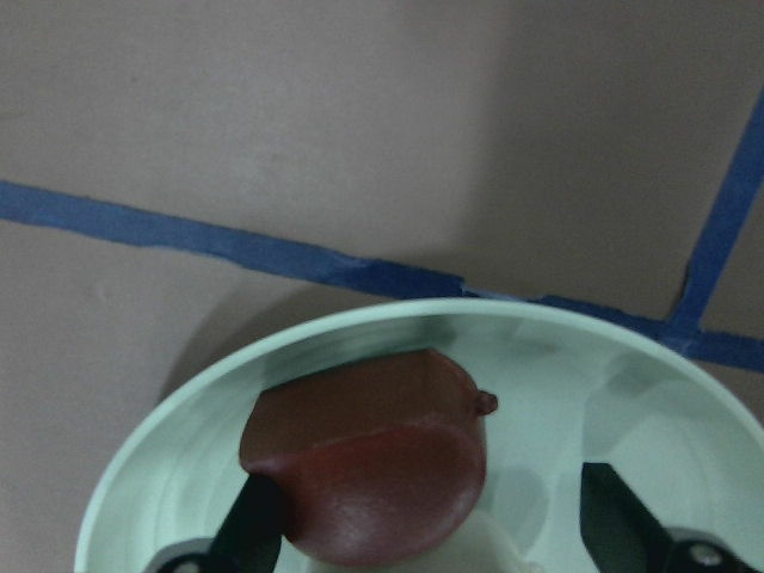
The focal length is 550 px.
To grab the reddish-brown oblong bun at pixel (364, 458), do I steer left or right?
Left.
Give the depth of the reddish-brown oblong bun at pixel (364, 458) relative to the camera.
About 12.0 centimeters.
